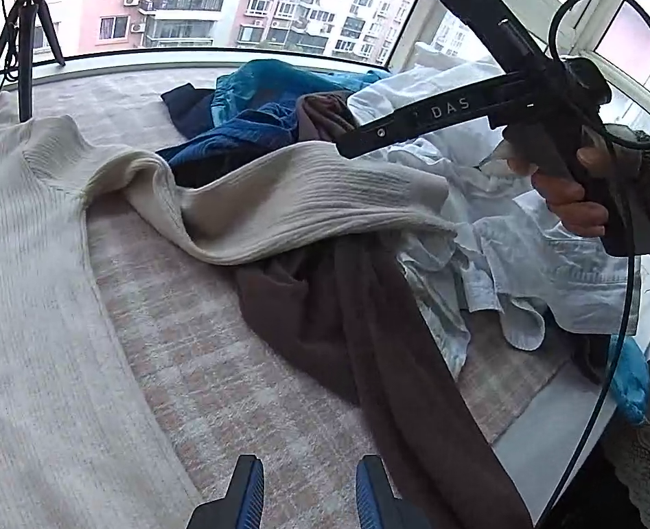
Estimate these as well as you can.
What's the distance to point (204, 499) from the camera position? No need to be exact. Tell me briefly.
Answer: 7 inches, roughly.
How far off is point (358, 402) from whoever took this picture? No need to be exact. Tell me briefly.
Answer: That's 11 inches.
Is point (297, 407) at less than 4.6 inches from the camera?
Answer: no
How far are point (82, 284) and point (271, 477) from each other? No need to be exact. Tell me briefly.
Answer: That's roughly 7 inches.
